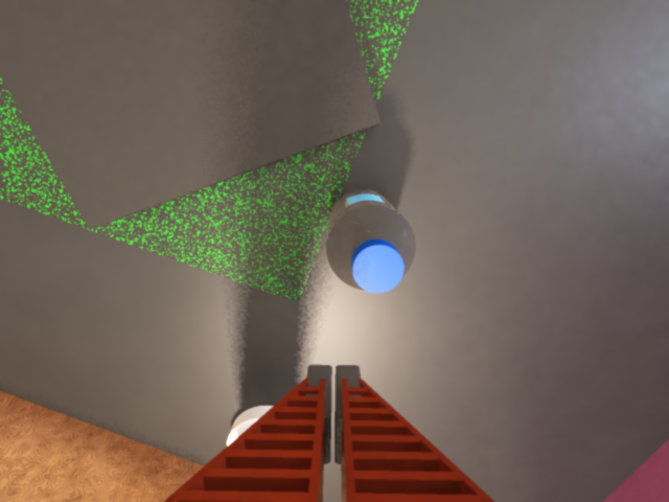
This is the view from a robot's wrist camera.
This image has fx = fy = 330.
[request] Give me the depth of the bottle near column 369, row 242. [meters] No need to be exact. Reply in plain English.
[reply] The bottle near column 369, row 242 has a depth from the camera of 0.20 meters.
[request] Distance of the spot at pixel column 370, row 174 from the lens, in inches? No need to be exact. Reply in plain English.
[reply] Measured from the camera, the spot at pixel column 370, row 174 is 12 inches away.
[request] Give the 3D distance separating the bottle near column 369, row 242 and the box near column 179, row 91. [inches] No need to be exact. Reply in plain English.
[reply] As the crow flies, the bottle near column 369, row 242 to the box near column 179, row 91 is 7 inches.
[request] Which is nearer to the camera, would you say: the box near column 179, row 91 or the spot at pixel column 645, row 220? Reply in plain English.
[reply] Between the box near column 179, row 91 and the spot at pixel column 645, row 220, the one closer to the camera is the box near column 179, row 91.
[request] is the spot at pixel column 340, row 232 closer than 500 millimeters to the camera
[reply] Yes.
